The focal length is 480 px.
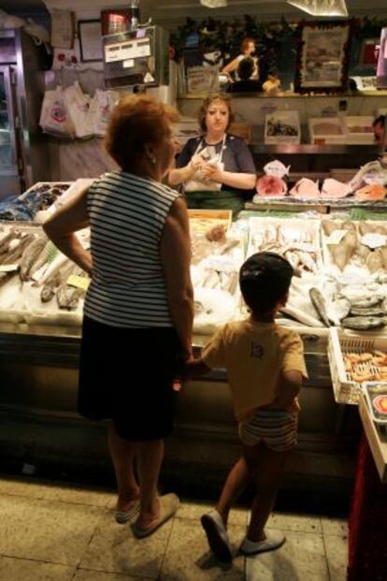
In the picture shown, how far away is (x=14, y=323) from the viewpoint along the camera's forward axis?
2.54 m

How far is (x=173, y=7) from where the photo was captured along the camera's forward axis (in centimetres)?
486

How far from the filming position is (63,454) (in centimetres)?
266

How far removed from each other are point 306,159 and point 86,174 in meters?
2.92

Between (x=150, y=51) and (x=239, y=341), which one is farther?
(x=150, y=51)

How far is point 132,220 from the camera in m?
1.71

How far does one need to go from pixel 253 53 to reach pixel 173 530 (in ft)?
13.9

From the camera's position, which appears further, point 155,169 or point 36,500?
point 36,500

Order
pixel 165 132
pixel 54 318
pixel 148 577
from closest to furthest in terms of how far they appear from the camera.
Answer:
pixel 165 132 < pixel 148 577 < pixel 54 318

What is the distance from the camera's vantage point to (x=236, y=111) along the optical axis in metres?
5.18

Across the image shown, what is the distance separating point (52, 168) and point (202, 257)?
13.6 ft

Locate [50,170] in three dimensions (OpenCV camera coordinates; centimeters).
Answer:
(-189, -159, 632)

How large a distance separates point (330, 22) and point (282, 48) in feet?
2.23

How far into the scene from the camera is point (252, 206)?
3.89 metres

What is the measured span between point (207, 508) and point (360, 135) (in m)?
3.61

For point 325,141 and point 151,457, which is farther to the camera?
point 325,141

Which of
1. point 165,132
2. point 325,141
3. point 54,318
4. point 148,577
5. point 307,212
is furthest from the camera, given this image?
point 325,141

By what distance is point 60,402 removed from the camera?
112 inches

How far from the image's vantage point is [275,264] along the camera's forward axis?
5.62 ft

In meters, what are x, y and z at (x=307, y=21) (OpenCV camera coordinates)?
(1.05, -2.50, 4.42)

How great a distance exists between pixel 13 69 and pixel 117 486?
4909 mm

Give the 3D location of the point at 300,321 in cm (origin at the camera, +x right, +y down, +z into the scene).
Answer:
(52, 15, 230)

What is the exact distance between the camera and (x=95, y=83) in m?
5.77
